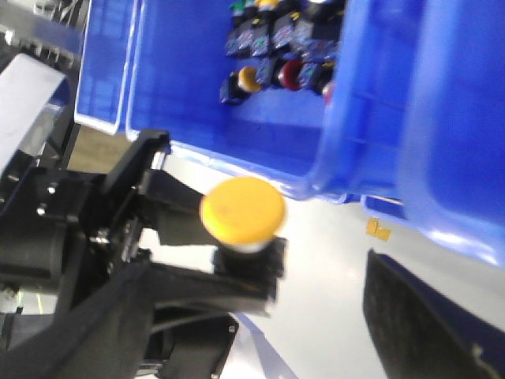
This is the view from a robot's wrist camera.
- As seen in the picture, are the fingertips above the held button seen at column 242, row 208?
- no
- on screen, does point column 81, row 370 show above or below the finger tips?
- below
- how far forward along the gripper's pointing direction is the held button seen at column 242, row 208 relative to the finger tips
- 5.8 centimeters
